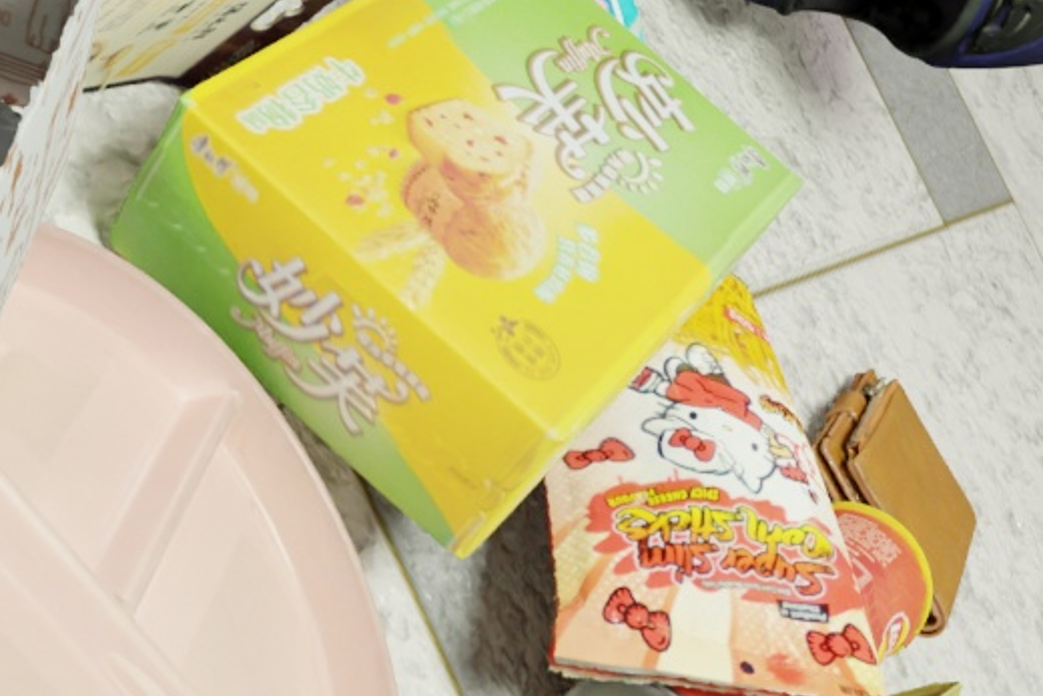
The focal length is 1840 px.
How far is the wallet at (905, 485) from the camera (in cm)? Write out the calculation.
Edge pixels: (835, 397), (955, 603)
Physical size: about 11.7 cm
Size in pixels = sqrt((955 - 835)^2 + (603 - 397)^2) = 238 px
Distance from the camera = focal length * physical size / size in pixels = 1840 * 11.7 / 238 = 90.5 cm
